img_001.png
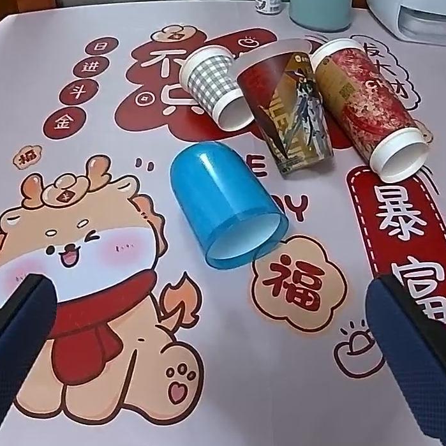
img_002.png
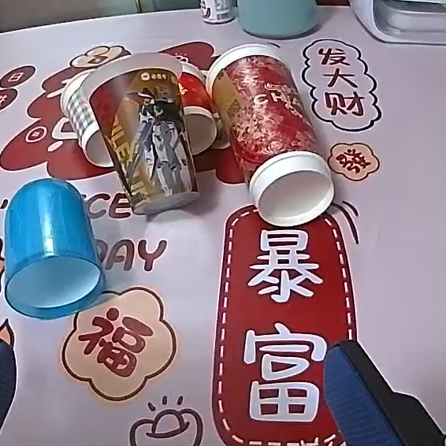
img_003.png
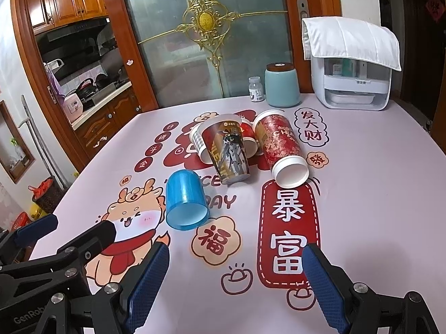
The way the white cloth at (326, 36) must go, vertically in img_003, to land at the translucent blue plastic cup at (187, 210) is down.
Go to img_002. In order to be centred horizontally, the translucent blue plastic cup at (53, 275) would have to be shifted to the right.
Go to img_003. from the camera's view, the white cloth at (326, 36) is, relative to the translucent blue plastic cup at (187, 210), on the right.
